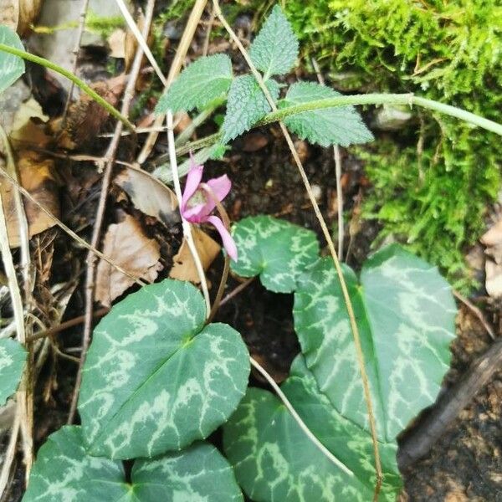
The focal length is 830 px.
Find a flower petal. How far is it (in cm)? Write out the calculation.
Location: (192, 182)
Opposite edges: (182, 214), (194, 159)
Apparent size = sqrt((194 - 182)^2 + (214 - 159)^2) = 56 px
Real size ≈ 1.7 cm
Distance from the camera = focal length * real size / apparent size = 830 * 1.7 / 56 = 25.2 cm
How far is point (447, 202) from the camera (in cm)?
30.0
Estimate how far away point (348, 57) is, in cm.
29.5
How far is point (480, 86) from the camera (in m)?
0.282
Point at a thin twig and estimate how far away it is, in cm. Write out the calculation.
Location: (183, 220)
Opposite edges: (168, 110), (208, 315)
Apparent size = sqrt((208 - 168)^2 + (315 - 110)^2) = 209 px
Real size ≈ 7.2 cm
Distance from the camera = focal length * real size / apparent size = 830 * 7.2 / 209 = 28.6 cm
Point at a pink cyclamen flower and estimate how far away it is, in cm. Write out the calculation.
Location: (206, 203)
Opposite edges: (190, 156), (233, 260)
Apparent size = sqrt((233 - 190)^2 + (260 - 156)^2) = 113 px
Real size ≈ 3.4 cm
Distance from the camera = focal length * real size / apparent size = 830 * 3.4 / 113 = 25.0 cm
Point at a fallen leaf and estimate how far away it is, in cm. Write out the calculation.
Location: (128, 258)
Opposite edges: (104, 305), (140, 225)
Apparent size = sqrt((140 - 104)^2 + (305 - 225)^2) = 88 px
Real size ≈ 3.1 cm
Distance from the camera = focal length * real size / apparent size = 830 * 3.1 / 88 = 29.2 cm
